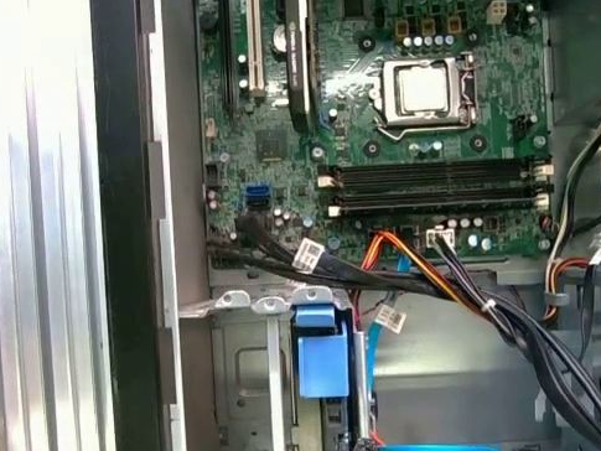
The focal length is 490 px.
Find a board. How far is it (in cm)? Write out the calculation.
Pixel: (361, 14)
Edges: (203, 121), (546, 113)
Apparent span = sqrt((546 - 203)^2 + (121 - 113)^2) = 343 px
Real span ≈ 24.2 cm
Distance from the camera = focal length * real span / apparent span = 490 * 24.2 / 343 = 34.6 cm
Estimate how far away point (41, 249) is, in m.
0.37
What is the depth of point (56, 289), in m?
0.37
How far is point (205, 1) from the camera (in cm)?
34.6
